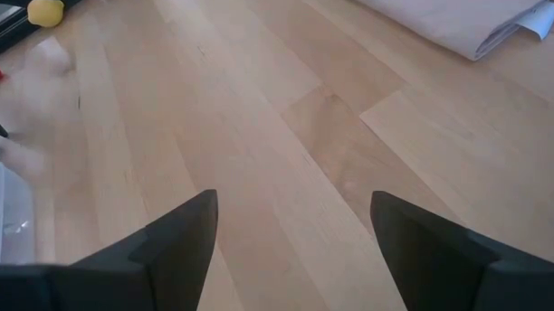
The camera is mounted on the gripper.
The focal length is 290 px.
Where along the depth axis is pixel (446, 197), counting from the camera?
about 0.18 m
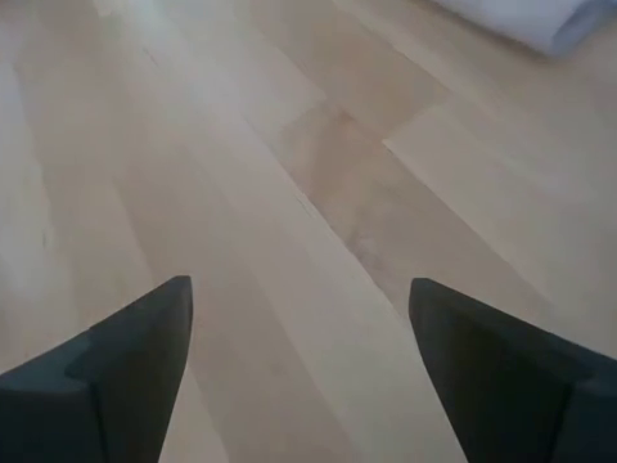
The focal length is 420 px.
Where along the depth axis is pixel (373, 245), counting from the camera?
about 0.20 m
